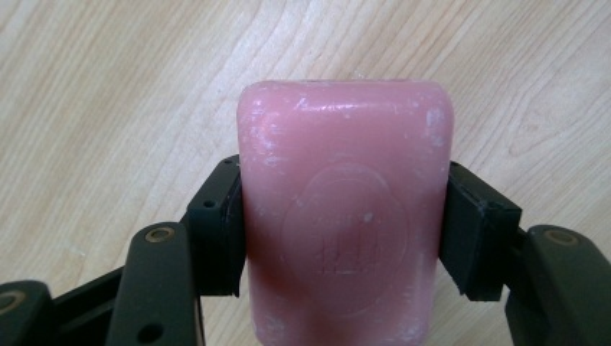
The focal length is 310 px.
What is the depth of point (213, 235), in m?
0.071
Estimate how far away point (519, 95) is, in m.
0.133
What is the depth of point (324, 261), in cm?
7.8
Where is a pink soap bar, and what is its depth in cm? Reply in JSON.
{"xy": [345, 140], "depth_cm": 7.2}
